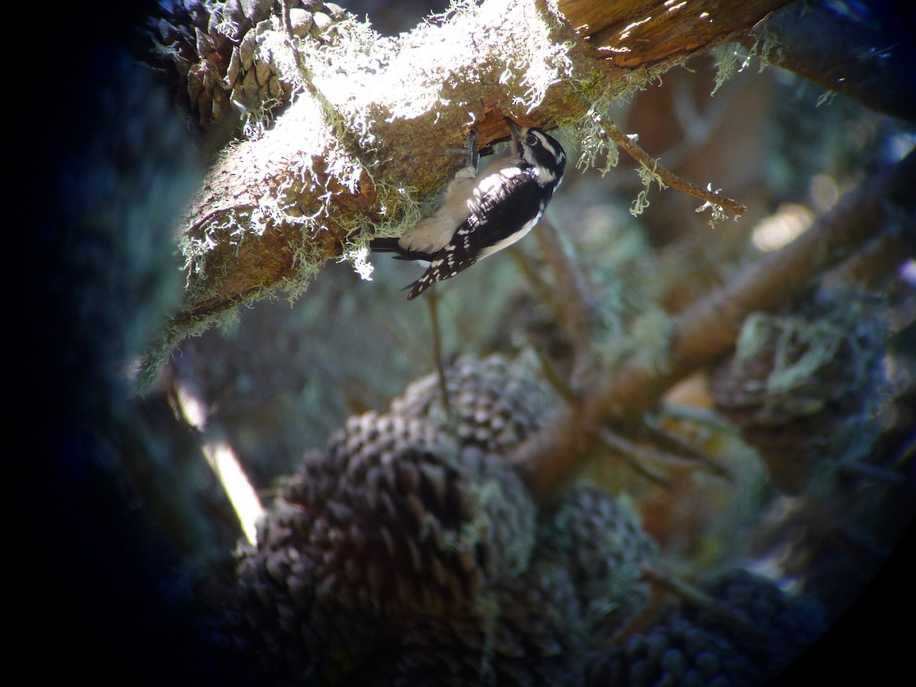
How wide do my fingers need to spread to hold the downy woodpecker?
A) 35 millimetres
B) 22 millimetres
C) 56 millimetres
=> C) 56 millimetres
